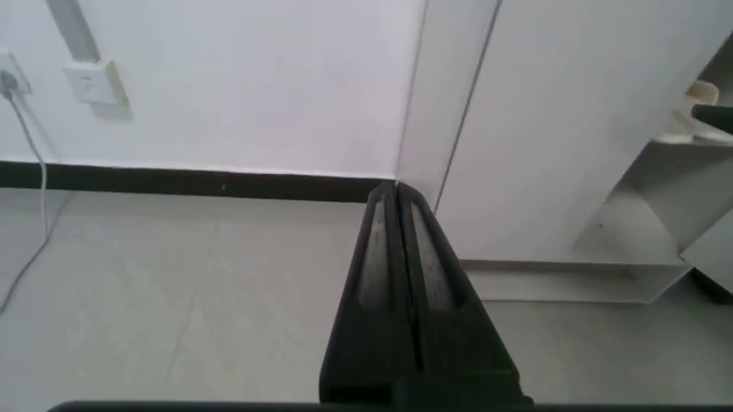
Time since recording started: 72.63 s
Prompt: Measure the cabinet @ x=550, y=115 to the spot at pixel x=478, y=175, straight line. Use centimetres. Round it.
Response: 9 cm.

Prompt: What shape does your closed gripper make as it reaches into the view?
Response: It makes a tapered, wedge-like shape that narrows towards the tip.

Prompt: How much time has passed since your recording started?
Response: 72.63 seconds have passed since the recording started.

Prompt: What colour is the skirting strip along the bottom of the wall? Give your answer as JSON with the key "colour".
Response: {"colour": "black"}

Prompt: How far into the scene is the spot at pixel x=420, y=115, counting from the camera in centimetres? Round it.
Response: 52 cm.

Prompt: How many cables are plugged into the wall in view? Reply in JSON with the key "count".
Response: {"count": 1}

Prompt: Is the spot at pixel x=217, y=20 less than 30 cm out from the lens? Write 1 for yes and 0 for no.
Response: 0

